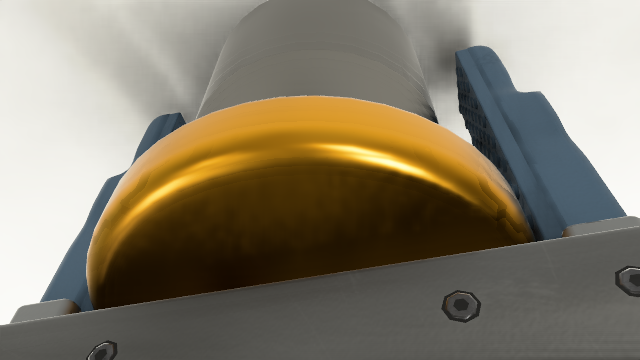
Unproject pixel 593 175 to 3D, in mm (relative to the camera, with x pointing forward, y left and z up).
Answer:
(90, -50, 1)

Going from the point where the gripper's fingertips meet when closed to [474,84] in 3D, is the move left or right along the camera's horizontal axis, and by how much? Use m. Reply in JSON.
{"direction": "right", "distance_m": 0.039}

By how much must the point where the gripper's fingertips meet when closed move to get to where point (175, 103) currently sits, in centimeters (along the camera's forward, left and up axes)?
(0.9, 4.8, 0.3)

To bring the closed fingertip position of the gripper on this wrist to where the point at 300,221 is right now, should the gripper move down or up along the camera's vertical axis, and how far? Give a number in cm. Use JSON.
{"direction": "down", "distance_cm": 2.8}

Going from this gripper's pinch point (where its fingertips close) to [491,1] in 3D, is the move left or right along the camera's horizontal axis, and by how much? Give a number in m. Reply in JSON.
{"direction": "right", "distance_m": 0.049}

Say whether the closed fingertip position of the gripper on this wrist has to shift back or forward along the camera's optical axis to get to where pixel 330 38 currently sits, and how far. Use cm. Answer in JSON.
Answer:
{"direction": "back", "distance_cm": 4.0}

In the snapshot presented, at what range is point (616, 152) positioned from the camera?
17.4cm

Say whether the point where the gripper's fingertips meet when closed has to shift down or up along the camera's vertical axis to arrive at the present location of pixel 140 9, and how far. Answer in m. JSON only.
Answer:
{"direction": "up", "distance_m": 0.028}

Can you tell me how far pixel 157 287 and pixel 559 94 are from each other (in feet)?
0.452

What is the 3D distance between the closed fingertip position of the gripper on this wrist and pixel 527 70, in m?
0.067

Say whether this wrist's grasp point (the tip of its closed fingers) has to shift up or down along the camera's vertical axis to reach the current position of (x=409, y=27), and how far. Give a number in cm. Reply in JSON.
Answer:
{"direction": "up", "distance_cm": 2.3}

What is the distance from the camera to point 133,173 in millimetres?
77

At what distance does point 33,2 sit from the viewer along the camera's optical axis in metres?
0.141

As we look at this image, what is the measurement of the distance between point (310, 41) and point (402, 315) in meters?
0.070

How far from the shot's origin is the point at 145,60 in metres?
0.153

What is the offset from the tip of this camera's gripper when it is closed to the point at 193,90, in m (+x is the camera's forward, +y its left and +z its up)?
(0.006, 0.041, 0.007)

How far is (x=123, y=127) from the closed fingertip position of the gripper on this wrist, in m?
0.069

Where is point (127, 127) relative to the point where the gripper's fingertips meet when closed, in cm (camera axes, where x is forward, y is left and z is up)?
(1.6, 6.6, -0.4)

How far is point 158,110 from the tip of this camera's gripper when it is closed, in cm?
5.5
